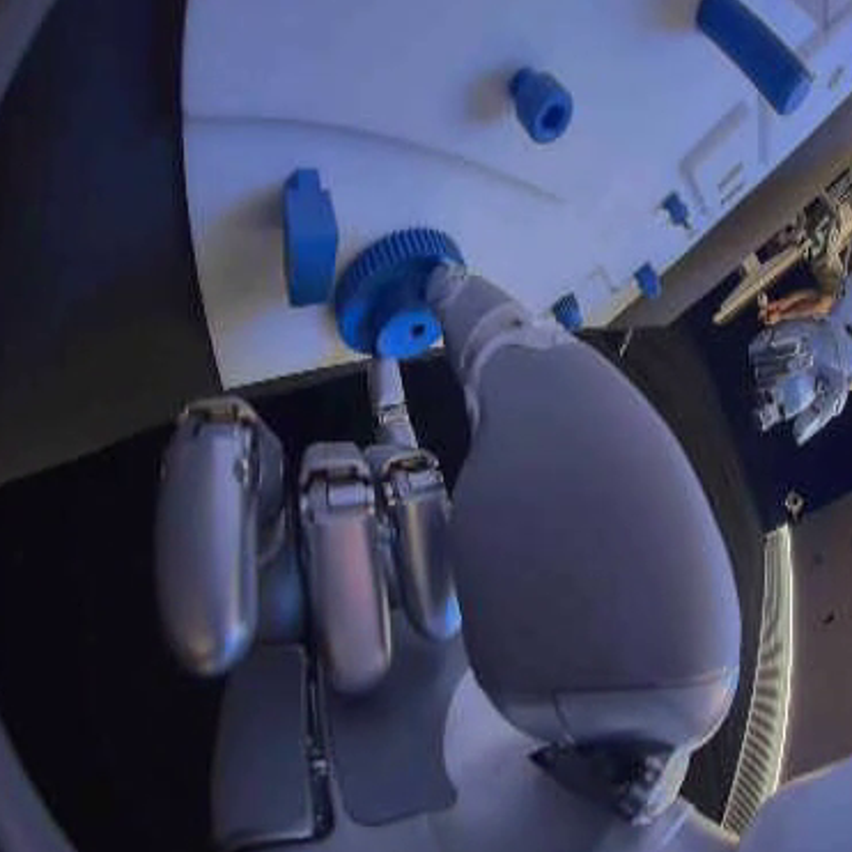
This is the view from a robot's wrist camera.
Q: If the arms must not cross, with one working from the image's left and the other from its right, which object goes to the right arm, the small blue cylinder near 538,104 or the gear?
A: The small blue cylinder
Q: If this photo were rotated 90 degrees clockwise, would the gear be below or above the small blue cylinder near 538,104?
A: Above
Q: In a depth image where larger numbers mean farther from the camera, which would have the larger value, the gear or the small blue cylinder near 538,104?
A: The gear
